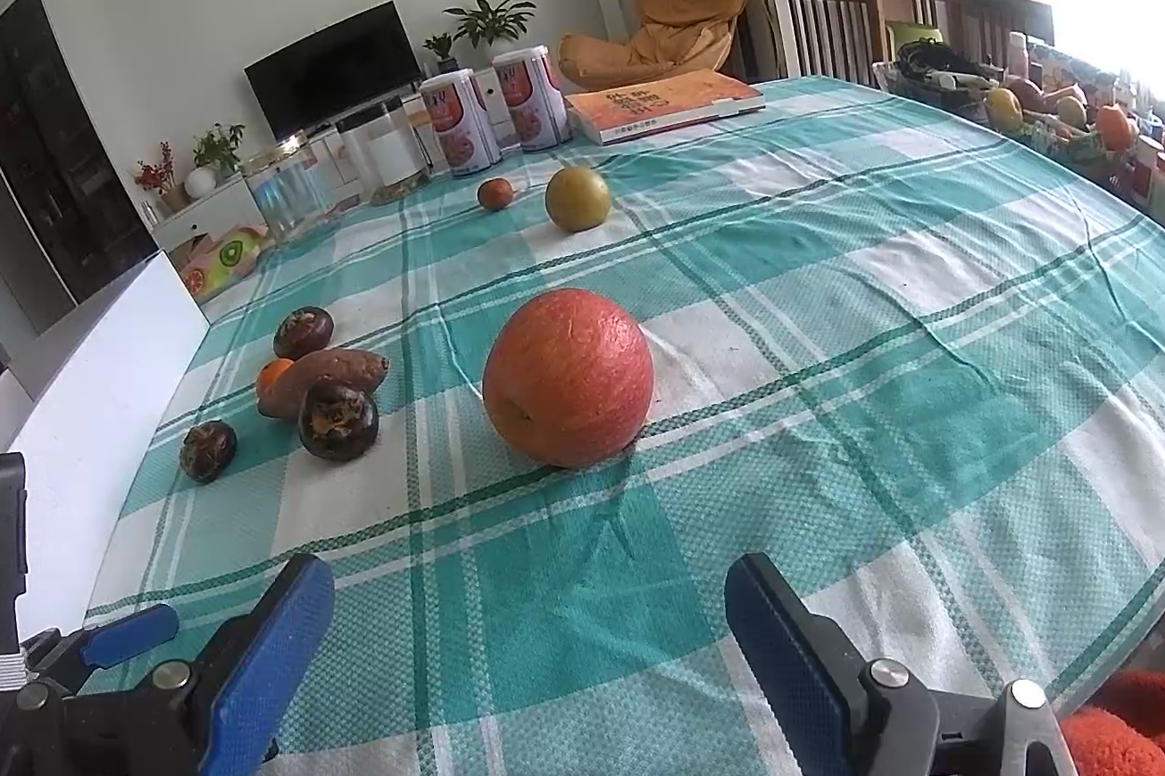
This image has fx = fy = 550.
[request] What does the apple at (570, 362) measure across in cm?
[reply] About 6.3 centimetres across.
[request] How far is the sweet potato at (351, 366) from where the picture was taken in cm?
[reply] I'd say 28.8 centimetres.
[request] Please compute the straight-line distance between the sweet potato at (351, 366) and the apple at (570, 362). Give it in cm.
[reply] Approximately 14.7 centimetres.
